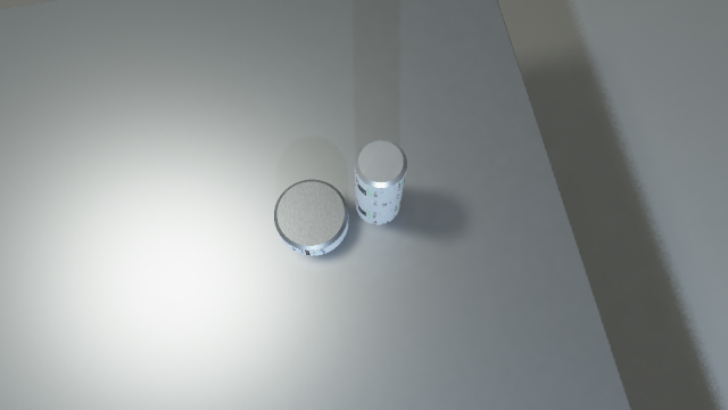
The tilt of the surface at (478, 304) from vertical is 90°.
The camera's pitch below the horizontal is 71°.
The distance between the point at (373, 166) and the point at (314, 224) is 12 cm.
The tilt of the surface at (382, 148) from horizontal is 0°.
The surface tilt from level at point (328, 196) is 0°.
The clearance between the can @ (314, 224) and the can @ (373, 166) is 1 cm.
